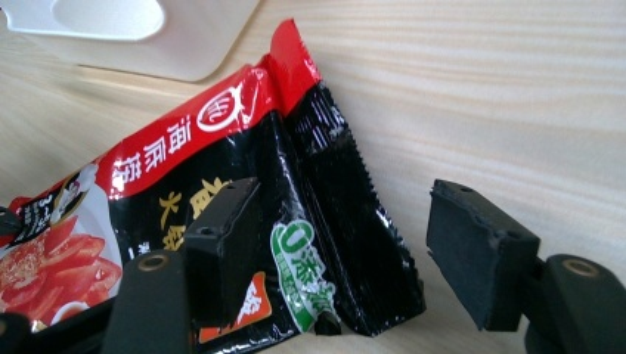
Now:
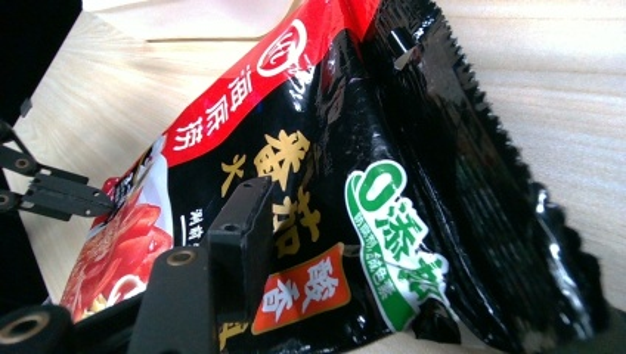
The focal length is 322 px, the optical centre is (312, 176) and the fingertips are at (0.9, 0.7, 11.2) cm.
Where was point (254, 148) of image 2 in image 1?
[191, 189]
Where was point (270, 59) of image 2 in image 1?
[209, 116]
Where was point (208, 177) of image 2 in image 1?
[148, 210]
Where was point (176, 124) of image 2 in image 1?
[110, 155]
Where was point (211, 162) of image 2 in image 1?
[150, 197]
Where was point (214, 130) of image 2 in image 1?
[152, 167]
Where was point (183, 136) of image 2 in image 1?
[122, 170]
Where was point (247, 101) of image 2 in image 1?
[185, 147]
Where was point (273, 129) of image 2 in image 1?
[210, 175]
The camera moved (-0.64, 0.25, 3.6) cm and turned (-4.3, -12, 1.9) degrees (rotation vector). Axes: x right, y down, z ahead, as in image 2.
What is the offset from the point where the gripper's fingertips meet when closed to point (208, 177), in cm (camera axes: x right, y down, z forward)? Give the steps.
In image 1: (148, 210)
Lens distortion: too large to triangulate
Estimated depth ≈ 13.2 cm
Right of the camera = (x − centre x) × depth ÷ focal length = (208 − 312) × 13.2 ÷ 322 = -4.3 cm
Down from the camera = (y − centre y) × depth ÷ focal length = (177 − 176) × 13.2 ÷ 322 = 0.0 cm
Offset = (right, down, depth) − fingertips = (-4.3, 0.0, 13.2) − (0.9, 0.7, 11.2) = (-5.2, -0.7, 2.0) cm
Between the fingers? no
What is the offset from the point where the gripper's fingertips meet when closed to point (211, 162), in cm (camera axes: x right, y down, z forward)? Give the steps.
In image 1: (150, 197)
Lens distortion: small, but there's too little parallax to triangulate reliably
Estimated depth ≈ 13.6 cm
Right of the camera = (x − centre x) × depth ÷ focal length = (211 − 312) × 13.6 ÷ 322 = -4.3 cm
Down from the camera = (y − centre y) × depth ÷ focal length = (162 − 176) × 13.6 ÷ 322 = -0.6 cm
Offset = (right, down, depth) − fingertips = (-4.3, -0.6, 13.6) − (0.9, 0.7, 11.2) = (-5.2, -1.3, 2.4) cm
Between the fingers? no
